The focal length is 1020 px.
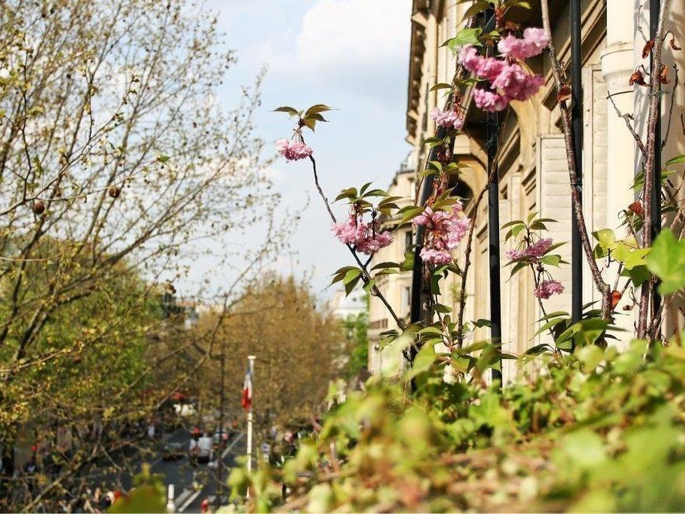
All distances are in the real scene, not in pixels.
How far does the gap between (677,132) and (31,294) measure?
13.3m

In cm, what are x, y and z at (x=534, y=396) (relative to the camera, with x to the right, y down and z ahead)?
(35, 26, 188)

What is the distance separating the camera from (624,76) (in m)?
5.02

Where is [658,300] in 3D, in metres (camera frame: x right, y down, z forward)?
(1.16, 0.16, 3.73)

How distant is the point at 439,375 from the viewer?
6.97 ft

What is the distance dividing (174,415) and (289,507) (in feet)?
50.8

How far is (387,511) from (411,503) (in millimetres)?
108

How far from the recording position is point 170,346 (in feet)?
55.0

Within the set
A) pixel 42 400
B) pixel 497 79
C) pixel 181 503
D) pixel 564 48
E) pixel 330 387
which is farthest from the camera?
pixel 181 503

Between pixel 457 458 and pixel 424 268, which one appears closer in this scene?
pixel 457 458

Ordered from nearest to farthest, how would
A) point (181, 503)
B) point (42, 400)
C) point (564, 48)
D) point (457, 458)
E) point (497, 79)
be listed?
point (457, 458)
point (497, 79)
point (564, 48)
point (42, 400)
point (181, 503)

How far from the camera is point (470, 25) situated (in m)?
4.87

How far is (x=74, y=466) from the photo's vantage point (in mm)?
13801

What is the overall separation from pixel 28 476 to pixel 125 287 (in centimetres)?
289

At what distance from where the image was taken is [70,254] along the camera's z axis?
11.7 meters

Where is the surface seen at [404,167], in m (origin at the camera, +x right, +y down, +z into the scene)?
(3.71, -5.38, 60.76)

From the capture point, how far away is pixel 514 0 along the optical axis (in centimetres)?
410

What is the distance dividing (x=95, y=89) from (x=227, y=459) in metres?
43.2

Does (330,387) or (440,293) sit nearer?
(330,387)

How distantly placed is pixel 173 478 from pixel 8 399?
3804 cm

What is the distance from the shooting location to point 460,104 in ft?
15.6

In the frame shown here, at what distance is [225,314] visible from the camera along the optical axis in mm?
14971
